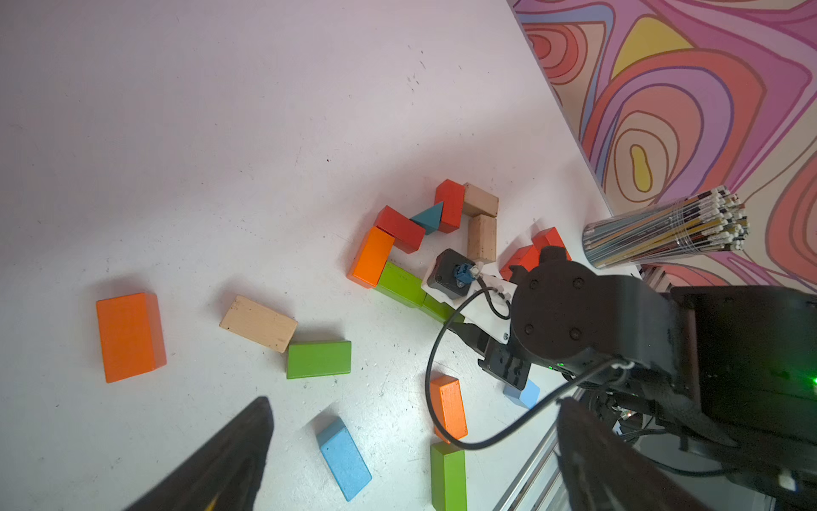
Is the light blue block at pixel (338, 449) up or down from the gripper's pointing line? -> To aim directly at the light blue block at pixel (338, 449), the end effector must shift, in its own frame, down.
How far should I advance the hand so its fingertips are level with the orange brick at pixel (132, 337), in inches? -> Estimated 4.3 in.
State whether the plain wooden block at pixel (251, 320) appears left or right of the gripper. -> From what I can see, left.
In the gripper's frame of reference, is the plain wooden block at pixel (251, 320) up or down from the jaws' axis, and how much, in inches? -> In the end effector's frame, the vertical correction needed to align with the plain wooden block at pixel (251, 320) is 3.2 in down.
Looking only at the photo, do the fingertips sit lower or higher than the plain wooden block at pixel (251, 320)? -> In the photo, the fingertips appear lower than the plain wooden block at pixel (251, 320).
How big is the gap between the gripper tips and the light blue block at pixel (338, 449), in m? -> I estimate 0.227 m.
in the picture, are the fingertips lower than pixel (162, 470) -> No.
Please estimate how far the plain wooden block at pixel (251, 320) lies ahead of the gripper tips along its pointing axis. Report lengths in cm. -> The plain wooden block at pixel (251, 320) is 14.2 cm ahead.
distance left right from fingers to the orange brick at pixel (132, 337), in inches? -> Should be 8.6 in left.
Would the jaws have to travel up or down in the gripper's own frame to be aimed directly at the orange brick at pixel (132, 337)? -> To aim directly at the orange brick at pixel (132, 337), the end effector must shift, in its own frame, down.
